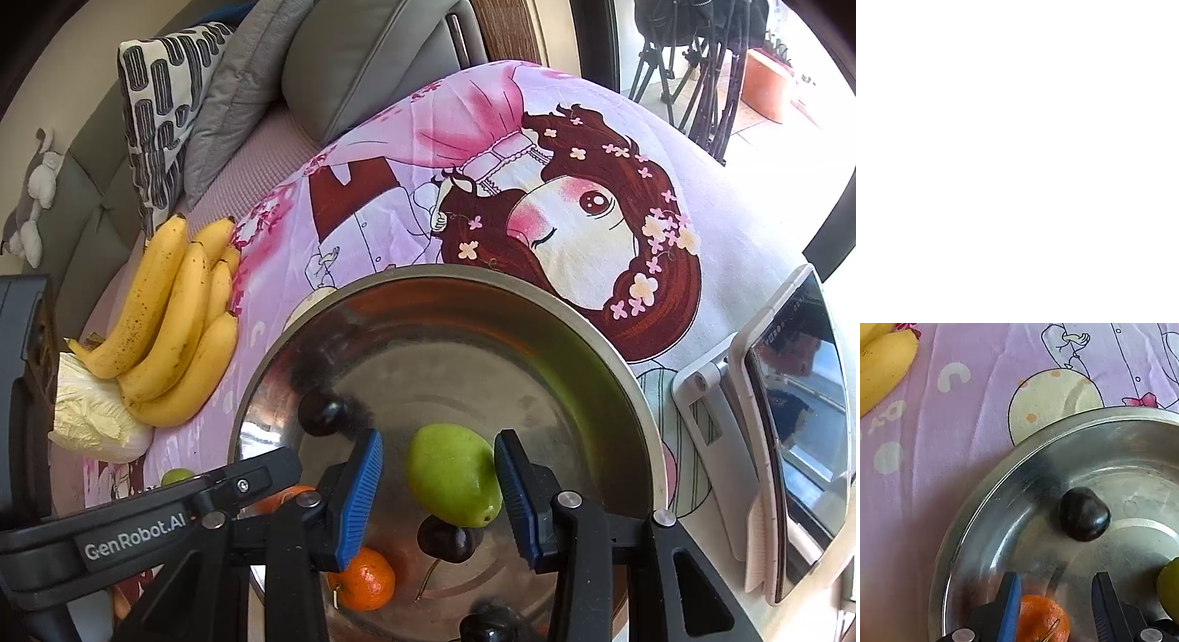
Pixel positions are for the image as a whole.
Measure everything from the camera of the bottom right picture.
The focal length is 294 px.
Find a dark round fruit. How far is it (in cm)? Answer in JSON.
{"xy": [1084, 519], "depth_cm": 15.3}
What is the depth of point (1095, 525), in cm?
15.4
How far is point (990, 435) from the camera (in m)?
0.175
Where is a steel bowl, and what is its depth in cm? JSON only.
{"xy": [1151, 416], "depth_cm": 14.9}
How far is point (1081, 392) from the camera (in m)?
0.191
